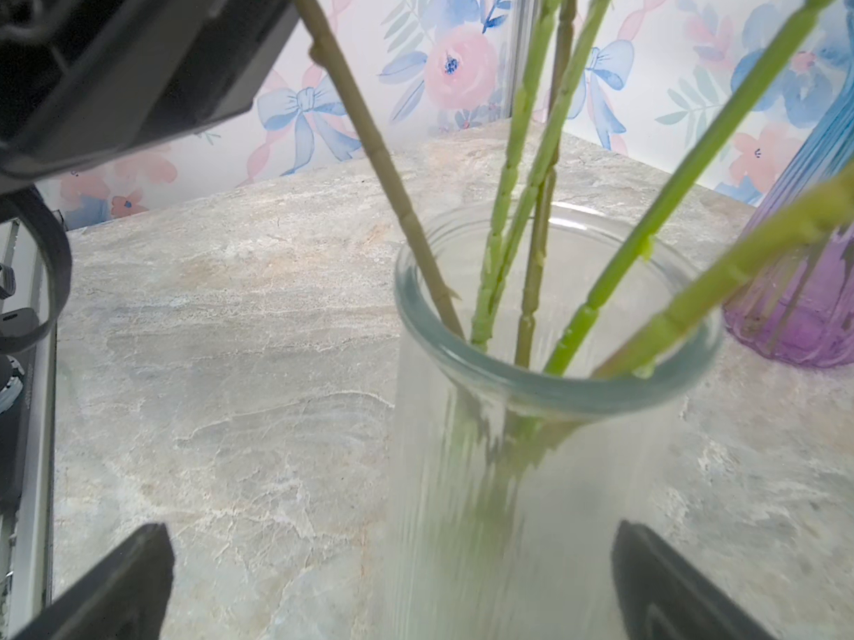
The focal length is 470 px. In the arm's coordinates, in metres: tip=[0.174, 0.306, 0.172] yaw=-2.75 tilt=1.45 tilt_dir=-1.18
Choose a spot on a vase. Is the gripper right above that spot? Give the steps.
Vase: at (813, 315)
Going straight down, the gripper lands: below the picture
Offset right in the picture: about 0.295 m
Offset up in the picture: about 0.208 m
Picture right, in the arm's axes = (cos(yaw), sin(yaw)) = (cos(-2.75), sin(-2.75)) = (-0.924, -0.382)
Picture up, in the arm's axes = (-sin(yaw), cos(yaw)) = (0.382, -0.924)
Move = offset right * picture right + offset up * picture up = 0.295 * (-0.924, -0.382) + 0.208 * (0.382, -0.924) = (-0.193, -0.305) m
Goal = tip + move = (0.174, 0.306) + (-0.193, -0.305) = (-0.019, 0.001) m
Length of the move = sqrt((-0.193)^2 + (-0.305)^2) = 0.361 m
Lined up (within 0.02 m)? 0.361 >= 0.02, so no
